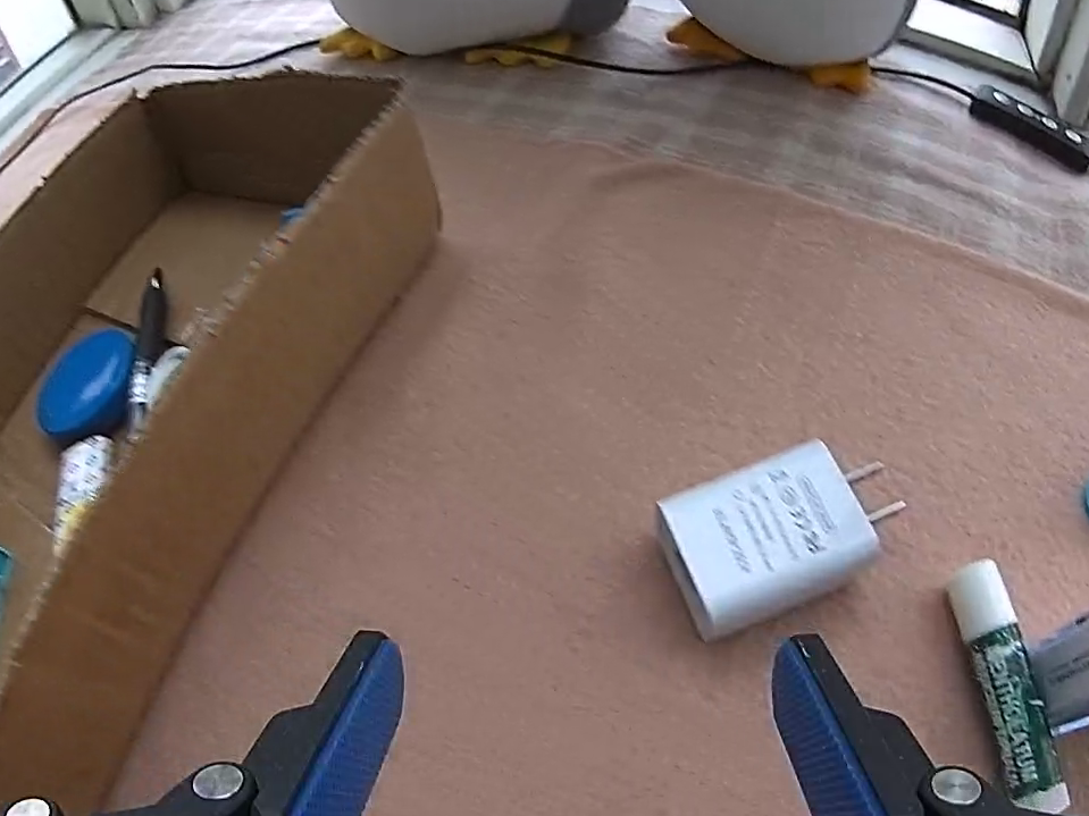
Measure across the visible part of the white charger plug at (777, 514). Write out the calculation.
True span ≈ 3.6 cm
Endpoints: (756, 463), (813, 597)
Span in pixels = √((813 - 756)² + (597 - 463)²) = 146 px
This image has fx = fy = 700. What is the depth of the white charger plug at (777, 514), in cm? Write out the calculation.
Depth = focal length · true span / span in pixels = 700 · 3.6 / 146 = 17.3 cm
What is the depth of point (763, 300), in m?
0.23
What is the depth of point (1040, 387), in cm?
20.3
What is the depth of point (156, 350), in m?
0.22
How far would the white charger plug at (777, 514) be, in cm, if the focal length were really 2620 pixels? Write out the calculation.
Depth = focal length · true span / span in pixels = 2620 · 3.6 / 146 = 64.6 cm
